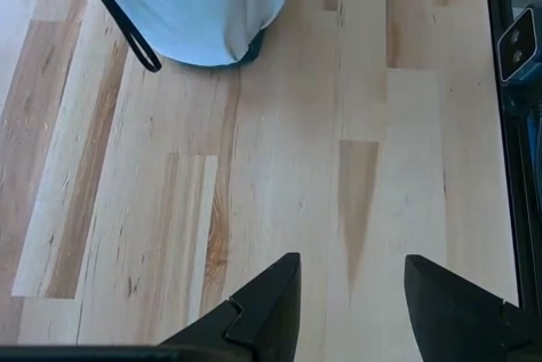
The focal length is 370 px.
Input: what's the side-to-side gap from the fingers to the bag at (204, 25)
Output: 8.8 cm to the left
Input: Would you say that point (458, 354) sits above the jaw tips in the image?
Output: no
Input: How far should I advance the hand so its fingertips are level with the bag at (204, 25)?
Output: 17.8 cm
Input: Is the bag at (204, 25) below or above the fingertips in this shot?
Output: above
